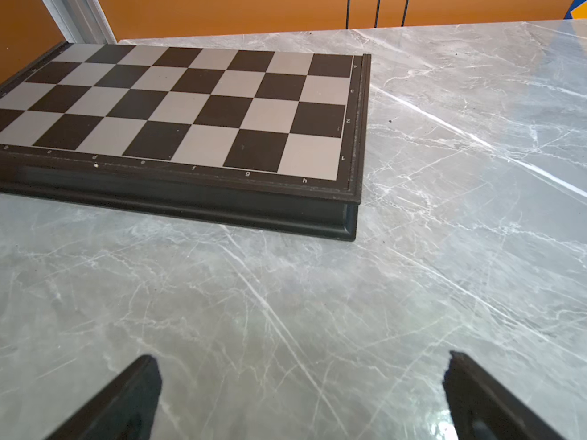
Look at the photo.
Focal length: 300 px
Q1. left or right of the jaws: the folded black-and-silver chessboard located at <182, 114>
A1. left

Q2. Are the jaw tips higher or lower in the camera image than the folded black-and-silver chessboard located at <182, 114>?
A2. lower

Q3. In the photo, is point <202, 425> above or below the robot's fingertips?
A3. below

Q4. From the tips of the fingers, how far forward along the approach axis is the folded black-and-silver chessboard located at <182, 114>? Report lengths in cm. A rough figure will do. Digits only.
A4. 16

